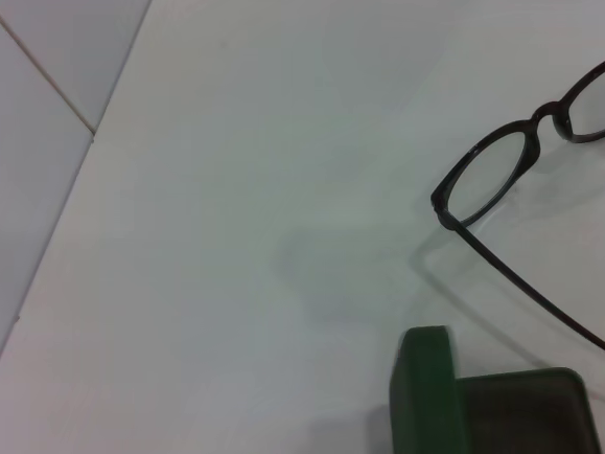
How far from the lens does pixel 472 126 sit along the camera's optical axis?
0.370 m

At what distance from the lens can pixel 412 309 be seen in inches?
12.58

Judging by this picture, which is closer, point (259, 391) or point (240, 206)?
point (259, 391)

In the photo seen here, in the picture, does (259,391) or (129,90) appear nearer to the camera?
(259,391)

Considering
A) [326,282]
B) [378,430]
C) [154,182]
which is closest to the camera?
[378,430]

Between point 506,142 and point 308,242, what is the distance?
4.87 inches

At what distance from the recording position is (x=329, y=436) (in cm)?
29.7

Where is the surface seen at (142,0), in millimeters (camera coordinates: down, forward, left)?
(-181, 517, 128)

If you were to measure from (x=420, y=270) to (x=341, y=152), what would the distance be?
0.319ft

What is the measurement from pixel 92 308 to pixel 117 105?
0.544ft

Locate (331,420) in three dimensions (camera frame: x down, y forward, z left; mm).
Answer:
(91, 301, -14)

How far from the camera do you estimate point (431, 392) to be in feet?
0.711

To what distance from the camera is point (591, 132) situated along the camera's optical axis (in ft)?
1.133

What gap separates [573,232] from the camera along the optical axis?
0.318 metres

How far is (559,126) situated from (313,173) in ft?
0.454

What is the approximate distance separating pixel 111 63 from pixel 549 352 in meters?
0.361

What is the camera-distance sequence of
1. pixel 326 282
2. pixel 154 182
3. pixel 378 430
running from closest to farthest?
pixel 378 430, pixel 326 282, pixel 154 182

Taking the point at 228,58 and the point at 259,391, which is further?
the point at 228,58

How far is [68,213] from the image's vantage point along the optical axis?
16.63 inches

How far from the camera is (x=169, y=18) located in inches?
20.10

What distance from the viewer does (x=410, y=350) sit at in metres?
0.226

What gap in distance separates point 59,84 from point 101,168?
60 mm

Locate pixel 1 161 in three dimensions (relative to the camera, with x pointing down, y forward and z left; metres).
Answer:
(-0.038, 0.373, 0.173)
